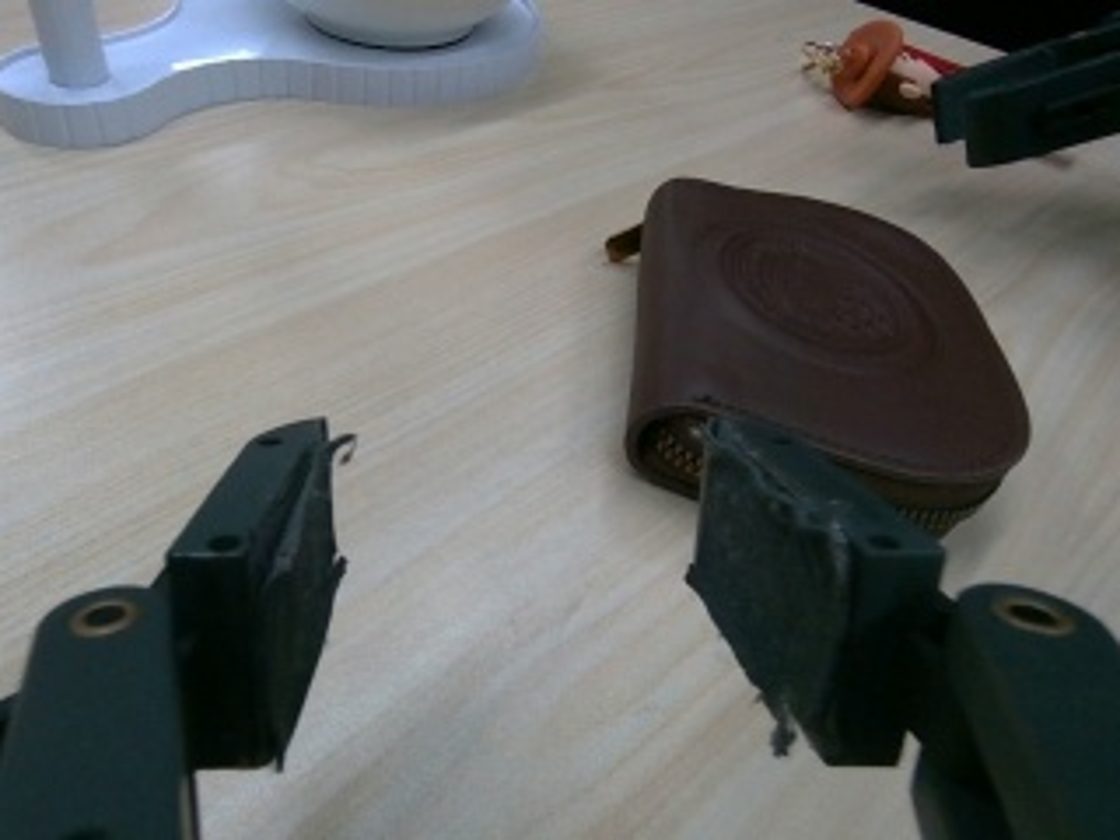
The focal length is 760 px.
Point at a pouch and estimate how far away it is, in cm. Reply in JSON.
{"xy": [817, 341], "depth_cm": 17.5}
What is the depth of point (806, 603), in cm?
7.5
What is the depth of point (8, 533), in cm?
14.7
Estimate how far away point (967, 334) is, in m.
0.184
